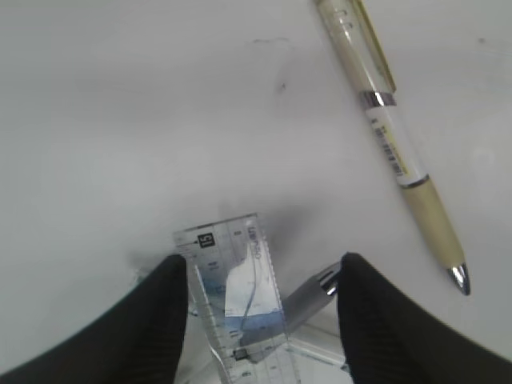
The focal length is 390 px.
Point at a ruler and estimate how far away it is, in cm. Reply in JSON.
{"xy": [232, 280], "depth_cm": 13.1}
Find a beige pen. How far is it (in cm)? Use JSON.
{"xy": [346, 19], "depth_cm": 14.4}
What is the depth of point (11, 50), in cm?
14.9
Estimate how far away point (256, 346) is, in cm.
14.5
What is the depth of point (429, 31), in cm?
15.3
